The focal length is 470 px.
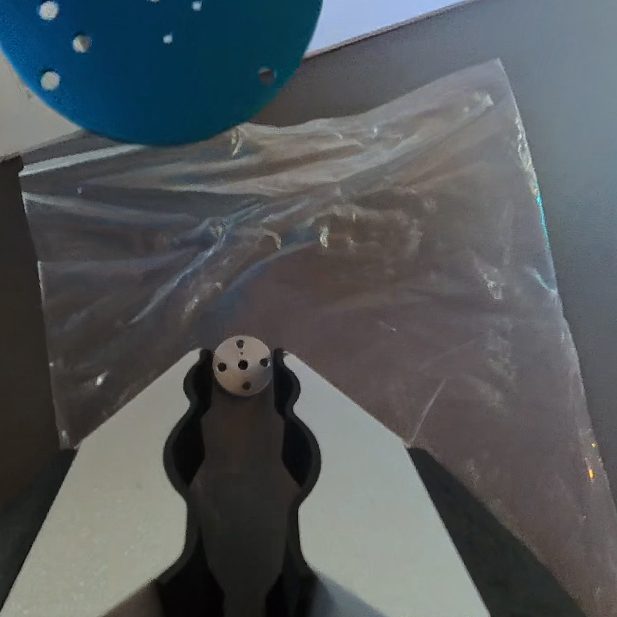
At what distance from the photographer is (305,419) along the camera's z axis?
10.1 cm

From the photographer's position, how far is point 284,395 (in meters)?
0.125

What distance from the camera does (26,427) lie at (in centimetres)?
13.1

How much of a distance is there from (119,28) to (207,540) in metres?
0.135

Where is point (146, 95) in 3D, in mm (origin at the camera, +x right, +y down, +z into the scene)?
(-39, -48, 119)

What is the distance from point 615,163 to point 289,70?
0.491ft

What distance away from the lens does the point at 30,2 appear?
11.6 centimetres

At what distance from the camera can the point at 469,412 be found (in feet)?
0.534

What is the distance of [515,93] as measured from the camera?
21.7cm

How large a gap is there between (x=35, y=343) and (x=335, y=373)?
3.90 inches

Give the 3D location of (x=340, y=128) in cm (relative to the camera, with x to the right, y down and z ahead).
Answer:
(0.9, -6.2, 19.4)

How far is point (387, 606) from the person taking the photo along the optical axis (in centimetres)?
6.0

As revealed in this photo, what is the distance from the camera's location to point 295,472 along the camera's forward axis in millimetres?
103

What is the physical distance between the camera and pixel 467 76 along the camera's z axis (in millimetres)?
201

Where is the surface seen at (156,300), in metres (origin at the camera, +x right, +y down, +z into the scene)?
(-0.052, -0.001, 0.155)

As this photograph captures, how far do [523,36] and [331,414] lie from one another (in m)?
0.195
